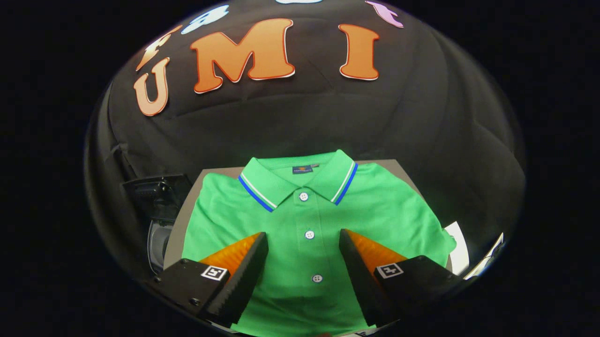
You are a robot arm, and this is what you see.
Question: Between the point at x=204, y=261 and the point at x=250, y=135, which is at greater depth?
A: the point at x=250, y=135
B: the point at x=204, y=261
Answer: A

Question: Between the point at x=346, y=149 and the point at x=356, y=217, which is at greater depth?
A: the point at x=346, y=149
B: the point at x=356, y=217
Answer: A

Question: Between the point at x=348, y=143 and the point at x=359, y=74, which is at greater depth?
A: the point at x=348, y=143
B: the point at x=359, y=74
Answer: A

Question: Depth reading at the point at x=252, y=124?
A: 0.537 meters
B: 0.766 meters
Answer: A

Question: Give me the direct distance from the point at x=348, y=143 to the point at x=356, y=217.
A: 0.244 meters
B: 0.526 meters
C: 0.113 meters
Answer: B

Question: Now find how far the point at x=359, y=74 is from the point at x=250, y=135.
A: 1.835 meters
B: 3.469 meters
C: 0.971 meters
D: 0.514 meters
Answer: D

